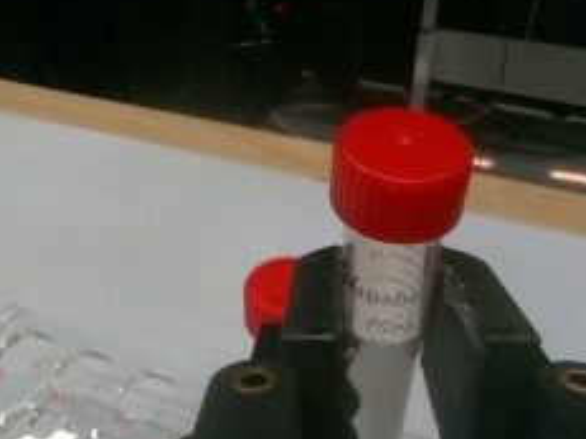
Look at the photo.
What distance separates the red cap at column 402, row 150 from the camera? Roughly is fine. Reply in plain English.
In camera coordinates, the red cap at column 402, row 150 has a depth of 7 cm.
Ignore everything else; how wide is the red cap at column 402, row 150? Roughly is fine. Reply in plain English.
The real-world width of the red cap at column 402, row 150 is close to 2 cm.
